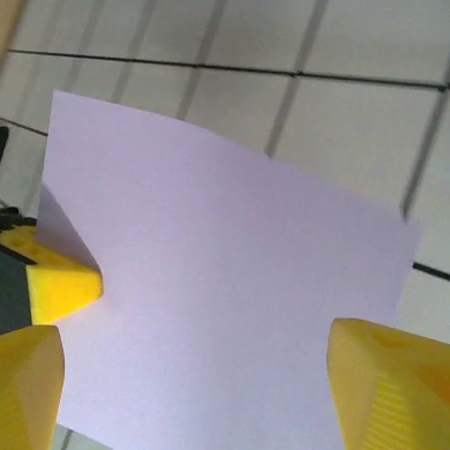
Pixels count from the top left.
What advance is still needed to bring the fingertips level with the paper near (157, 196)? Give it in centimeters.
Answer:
12.6 cm
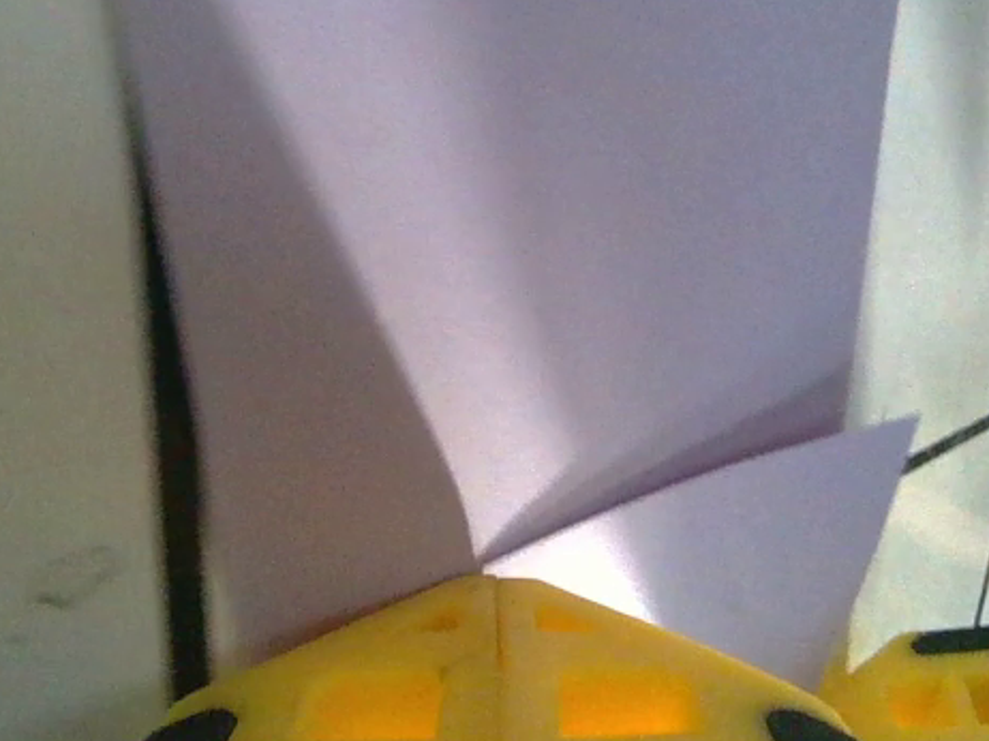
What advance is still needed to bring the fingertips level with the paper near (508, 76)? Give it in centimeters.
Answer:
1.3 cm
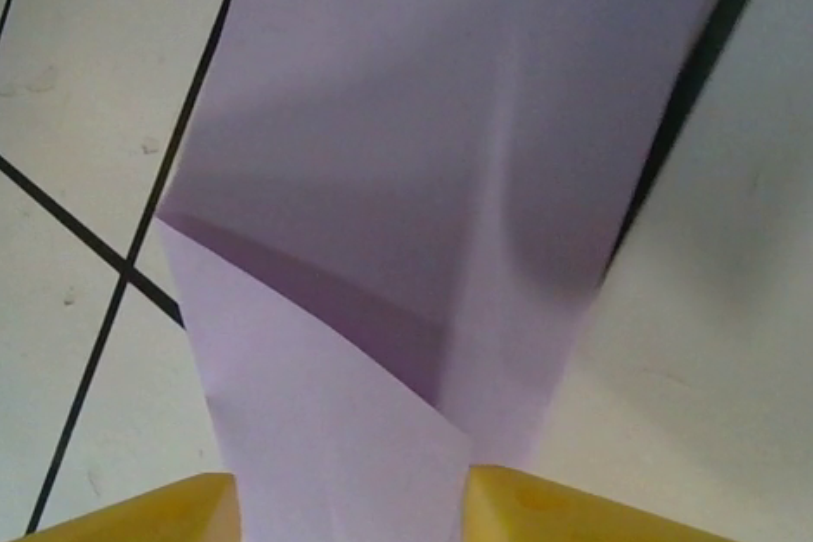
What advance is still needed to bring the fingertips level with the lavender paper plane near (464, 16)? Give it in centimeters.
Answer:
5.7 cm
